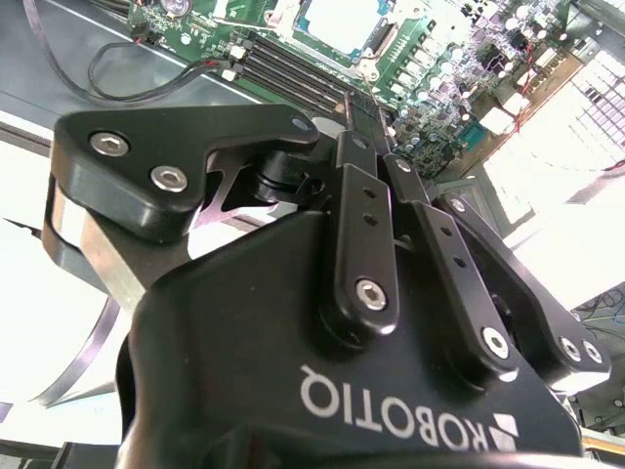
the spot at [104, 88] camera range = 11.9 in
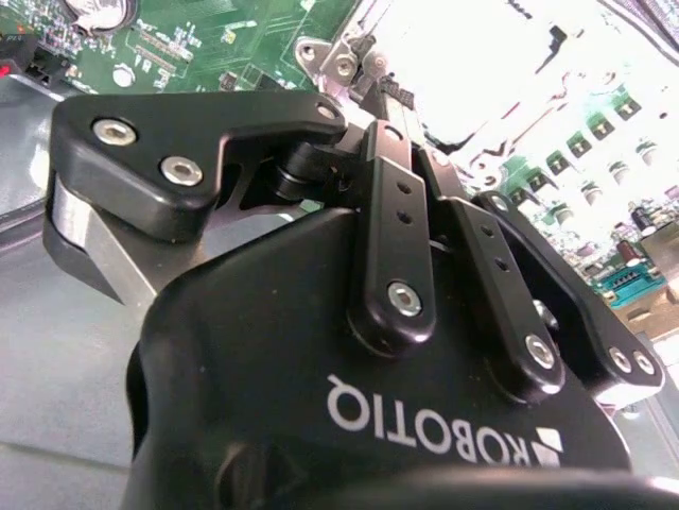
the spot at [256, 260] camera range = 3.1 in
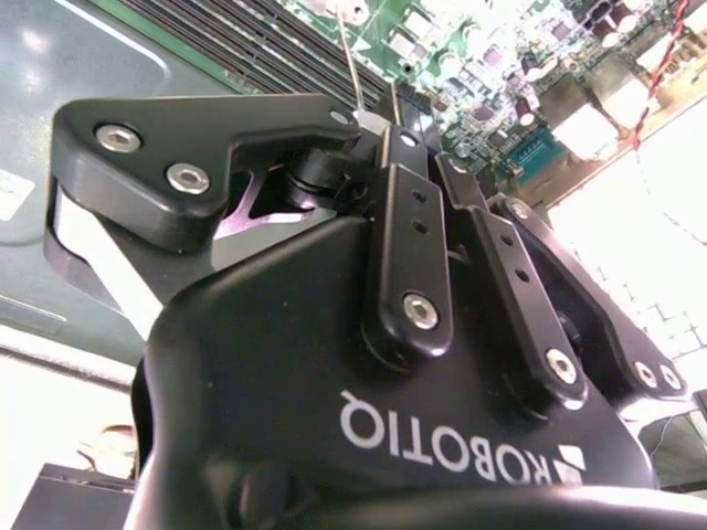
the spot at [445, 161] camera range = 5.4 in
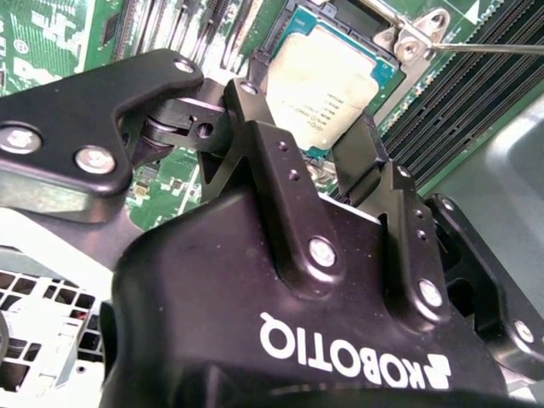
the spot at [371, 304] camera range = 3.1 in
